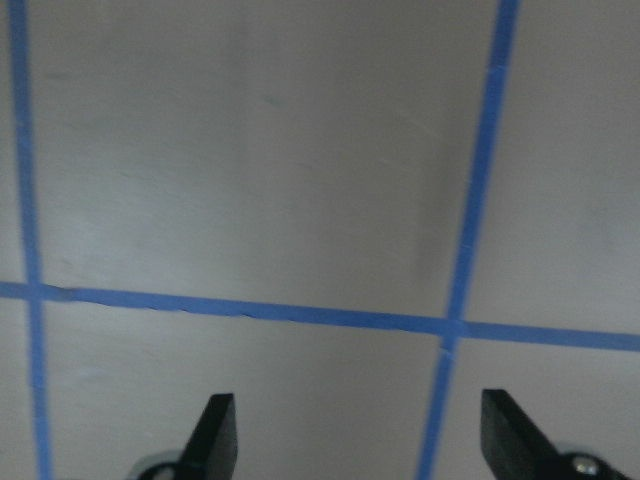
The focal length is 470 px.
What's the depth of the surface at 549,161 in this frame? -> about 235 millimetres
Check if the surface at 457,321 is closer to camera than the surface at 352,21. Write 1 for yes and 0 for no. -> 0
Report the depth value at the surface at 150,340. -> about 270 millimetres
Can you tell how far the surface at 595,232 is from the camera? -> about 242 millimetres
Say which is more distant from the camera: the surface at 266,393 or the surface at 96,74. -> the surface at 266,393
